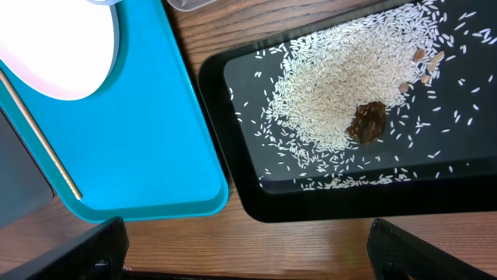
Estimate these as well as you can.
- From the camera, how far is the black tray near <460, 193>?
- ~23.6 cm
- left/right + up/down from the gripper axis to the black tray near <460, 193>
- 20.2 cm right; 7.4 cm down
